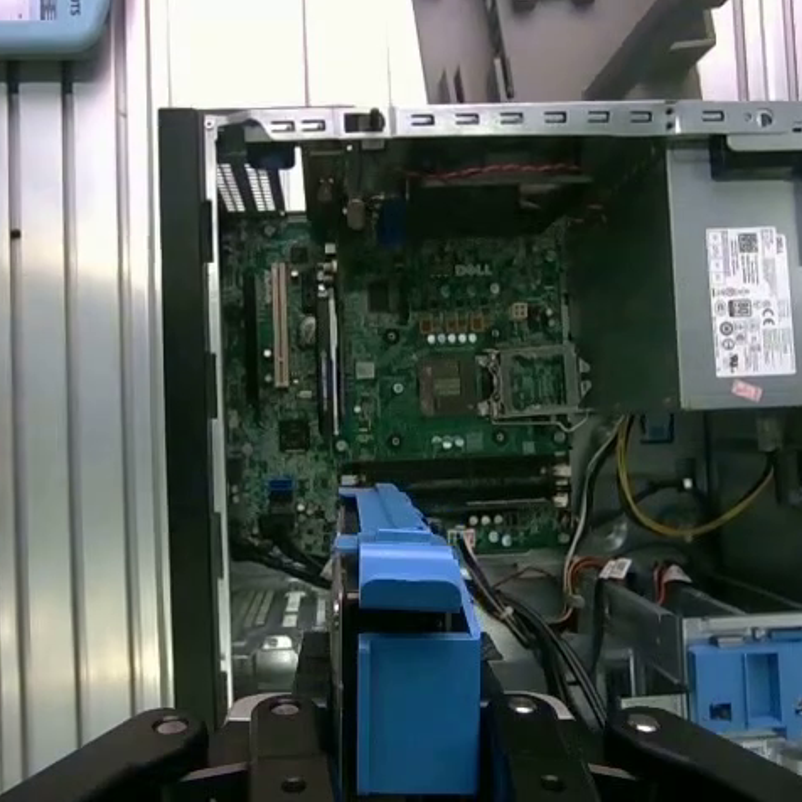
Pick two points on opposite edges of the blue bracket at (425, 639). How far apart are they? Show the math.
Physical size ≈ 2.2 cm
Endpoints: (360, 646), (479, 635)
Apparent size = √((479 − 360)² + (646 − 635)²) = 120 px
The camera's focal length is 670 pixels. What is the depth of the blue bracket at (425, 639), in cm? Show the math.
Distance = focal length × physical size / apparent size = 670 × 2.2 / 120 = 12.3 cm
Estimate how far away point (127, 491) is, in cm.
48.4
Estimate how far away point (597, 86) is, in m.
0.485
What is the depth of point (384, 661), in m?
0.117
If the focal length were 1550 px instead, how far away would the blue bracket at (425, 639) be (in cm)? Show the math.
Distance = focal length × physical size / apparent size = 1550 × 2.2 / 120 = 28.4 cm
